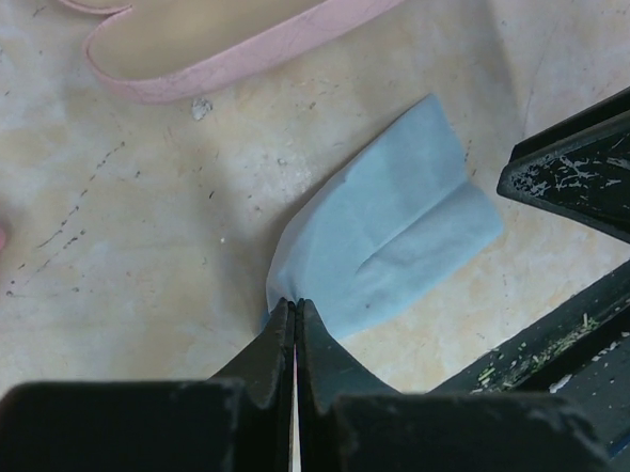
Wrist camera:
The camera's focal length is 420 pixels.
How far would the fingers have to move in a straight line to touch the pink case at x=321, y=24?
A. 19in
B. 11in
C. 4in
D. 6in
C. 4in

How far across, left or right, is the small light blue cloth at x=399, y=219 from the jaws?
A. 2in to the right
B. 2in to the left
A. 2in to the right

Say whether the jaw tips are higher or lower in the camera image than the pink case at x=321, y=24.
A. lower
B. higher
A. lower

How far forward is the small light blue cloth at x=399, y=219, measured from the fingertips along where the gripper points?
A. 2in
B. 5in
A. 2in

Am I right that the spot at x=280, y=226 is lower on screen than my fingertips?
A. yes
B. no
B. no

